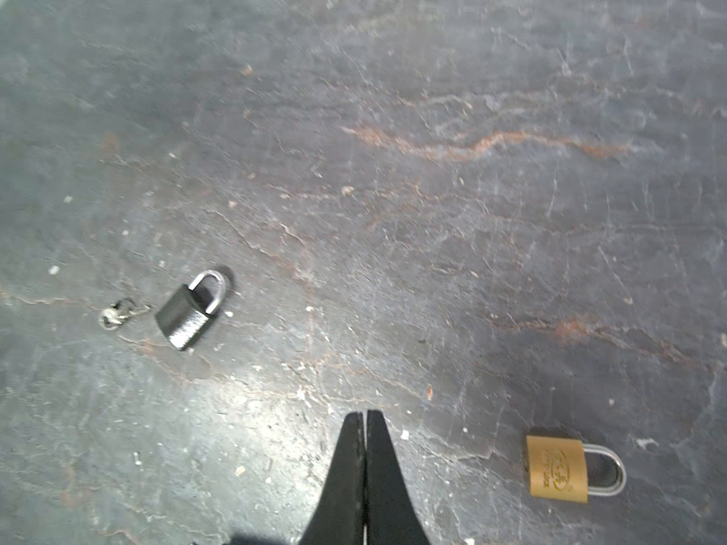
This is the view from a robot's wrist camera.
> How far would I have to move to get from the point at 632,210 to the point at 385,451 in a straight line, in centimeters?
18.4 cm
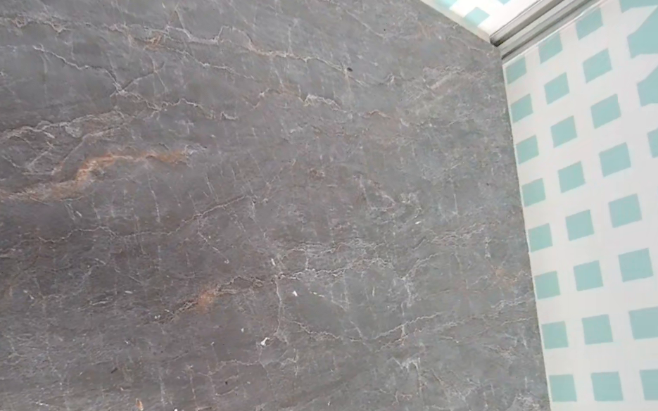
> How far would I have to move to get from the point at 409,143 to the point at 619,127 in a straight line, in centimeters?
27.1 cm
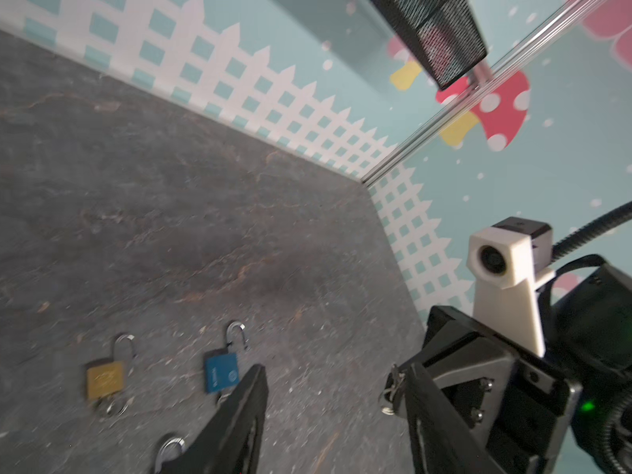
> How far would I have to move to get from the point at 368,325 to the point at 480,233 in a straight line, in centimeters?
41.9 cm
